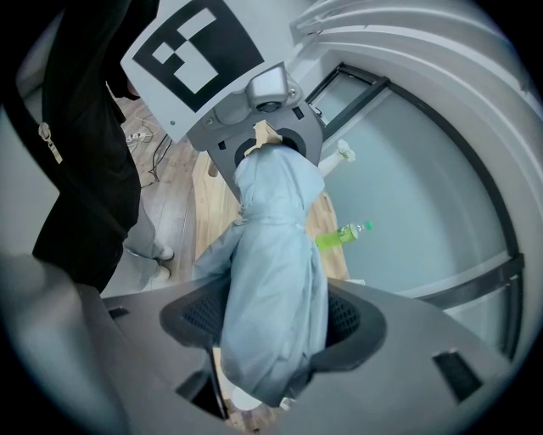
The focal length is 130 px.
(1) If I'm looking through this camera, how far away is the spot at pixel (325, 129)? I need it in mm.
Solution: The spot at pixel (325, 129) sits about 1194 millimetres away.
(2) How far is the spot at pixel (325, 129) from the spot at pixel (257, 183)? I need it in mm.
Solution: They're about 1529 millimetres apart.
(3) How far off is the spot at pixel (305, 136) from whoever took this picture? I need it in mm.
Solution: 106 millimetres, roughly.
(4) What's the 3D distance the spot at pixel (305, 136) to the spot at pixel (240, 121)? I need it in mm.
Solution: approx 59 millimetres
